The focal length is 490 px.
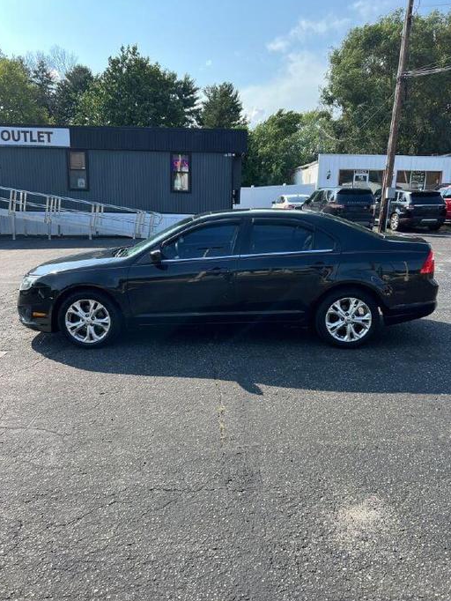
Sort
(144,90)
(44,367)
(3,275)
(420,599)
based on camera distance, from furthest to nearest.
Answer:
(144,90), (3,275), (44,367), (420,599)

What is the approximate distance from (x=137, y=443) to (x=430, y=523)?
1.95m

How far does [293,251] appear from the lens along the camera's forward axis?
5543mm

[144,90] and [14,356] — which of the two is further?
[144,90]

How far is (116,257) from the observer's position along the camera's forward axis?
18.8 ft

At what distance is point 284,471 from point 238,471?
296mm

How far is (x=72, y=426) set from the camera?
378 cm

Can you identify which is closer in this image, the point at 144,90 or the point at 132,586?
the point at 132,586

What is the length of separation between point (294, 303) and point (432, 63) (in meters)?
41.8

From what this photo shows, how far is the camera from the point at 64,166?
18.6 metres

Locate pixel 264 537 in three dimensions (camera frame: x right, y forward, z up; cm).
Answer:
(21, 259, -124)

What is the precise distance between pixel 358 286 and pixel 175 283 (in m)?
2.03

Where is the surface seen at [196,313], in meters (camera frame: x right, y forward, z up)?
(-0.32, 5.52, -0.14)

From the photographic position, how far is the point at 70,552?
8.17 ft

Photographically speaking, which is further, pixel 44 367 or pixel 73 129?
pixel 73 129

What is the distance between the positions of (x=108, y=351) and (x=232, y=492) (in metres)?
2.96

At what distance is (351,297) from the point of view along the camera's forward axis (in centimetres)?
550

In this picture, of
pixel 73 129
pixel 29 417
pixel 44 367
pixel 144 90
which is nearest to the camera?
pixel 29 417

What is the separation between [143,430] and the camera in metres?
3.73

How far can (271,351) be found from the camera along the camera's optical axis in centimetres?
550

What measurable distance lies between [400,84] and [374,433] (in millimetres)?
19784

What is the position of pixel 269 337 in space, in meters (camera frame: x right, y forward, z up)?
(0.53, 5.96, -0.45)

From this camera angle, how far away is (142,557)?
2.46 metres
